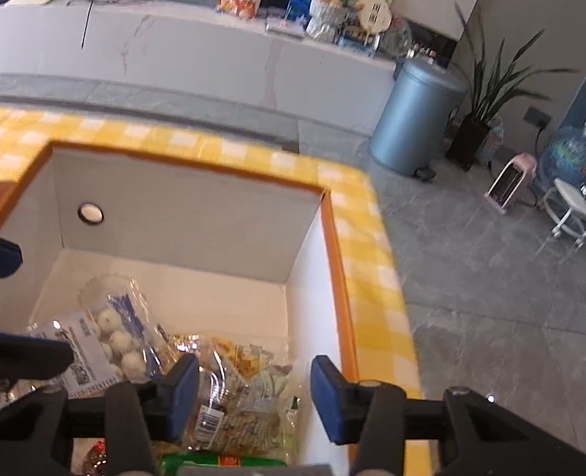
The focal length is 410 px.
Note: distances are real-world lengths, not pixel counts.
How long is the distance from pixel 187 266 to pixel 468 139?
1586 millimetres

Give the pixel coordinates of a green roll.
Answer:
(224, 462)

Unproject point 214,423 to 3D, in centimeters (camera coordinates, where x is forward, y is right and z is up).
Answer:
(20.8, -4.3, -10.3)

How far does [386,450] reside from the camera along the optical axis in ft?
0.23

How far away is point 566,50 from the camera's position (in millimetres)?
1490

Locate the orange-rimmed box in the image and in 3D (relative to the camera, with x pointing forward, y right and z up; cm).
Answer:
[331, 248], at (26.6, 2.5, -0.7)

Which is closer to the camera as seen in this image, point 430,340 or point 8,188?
point 8,188

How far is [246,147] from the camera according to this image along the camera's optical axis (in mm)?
518

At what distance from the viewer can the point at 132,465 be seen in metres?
0.06

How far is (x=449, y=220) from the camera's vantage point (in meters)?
1.33

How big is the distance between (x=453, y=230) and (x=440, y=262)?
20.4 cm

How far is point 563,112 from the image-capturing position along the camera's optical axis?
5.652ft

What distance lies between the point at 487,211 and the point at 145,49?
1.41 meters

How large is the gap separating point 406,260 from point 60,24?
4.722ft

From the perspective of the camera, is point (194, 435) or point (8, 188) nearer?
point (194, 435)

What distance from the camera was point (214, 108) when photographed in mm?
1422

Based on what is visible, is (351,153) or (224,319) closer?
(224,319)

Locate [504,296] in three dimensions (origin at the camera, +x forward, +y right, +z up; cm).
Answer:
(113.4, 65.4, -16.7)

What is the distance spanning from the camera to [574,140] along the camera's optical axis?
1.64 meters
